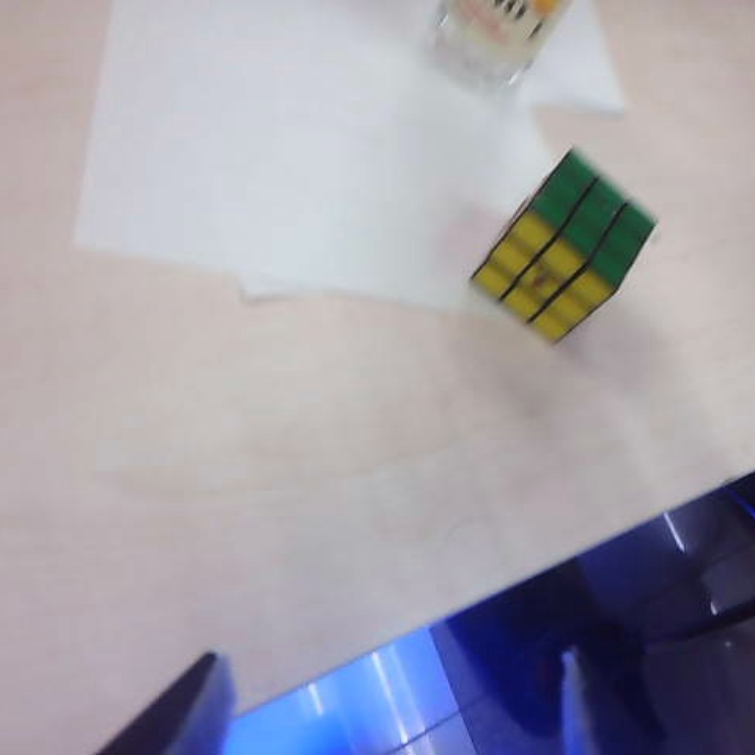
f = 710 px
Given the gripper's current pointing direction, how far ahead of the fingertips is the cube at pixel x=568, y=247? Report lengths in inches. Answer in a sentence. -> The forward offset of the cube at pixel x=568, y=247 from the gripper's fingertips along the gripper's axis is 9.9 in.
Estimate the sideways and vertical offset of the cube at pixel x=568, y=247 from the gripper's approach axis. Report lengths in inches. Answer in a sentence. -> In the gripper frame, pointing the fingers straight at the cube at pixel x=568, y=247 calls for a shift of 2.2 in right and 1.0 in down.
